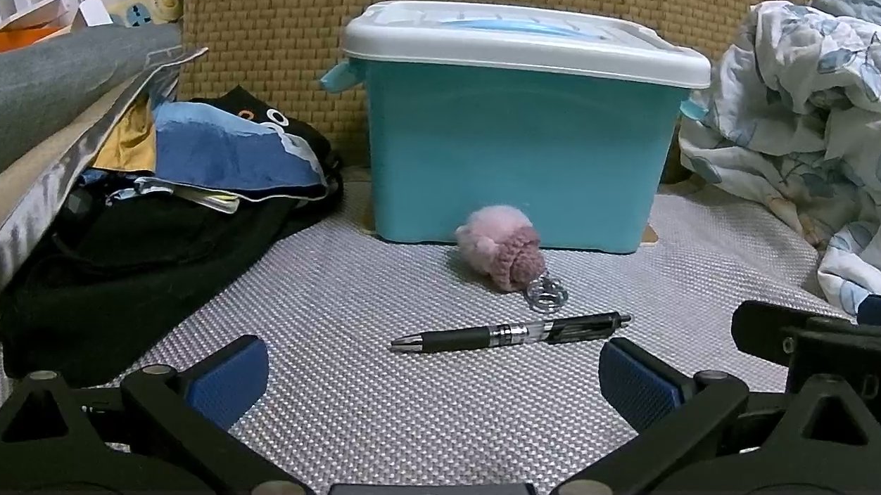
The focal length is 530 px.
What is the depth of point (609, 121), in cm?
35.0
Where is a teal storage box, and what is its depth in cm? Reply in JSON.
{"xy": [543, 112], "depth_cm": 34.8}
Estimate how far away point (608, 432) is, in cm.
22.4
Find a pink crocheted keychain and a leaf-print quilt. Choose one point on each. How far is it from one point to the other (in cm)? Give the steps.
Pink crocheted keychain: at (500, 242), depth ≈ 33.2 cm
Leaf-print quilt: at (856, 131), depth ≈ 33.3 cm
Offset across the image ≈ 32.4 cm
Depth offset = 33.3 - 33.2 = 0.1 cm
Total distance = √(offset across the image² + depth offset²) = √(32.4² + 0.1²) = 32.4 cm
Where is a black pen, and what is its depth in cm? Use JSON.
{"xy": [598, 325], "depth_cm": 29.6}
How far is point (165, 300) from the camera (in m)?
0.272
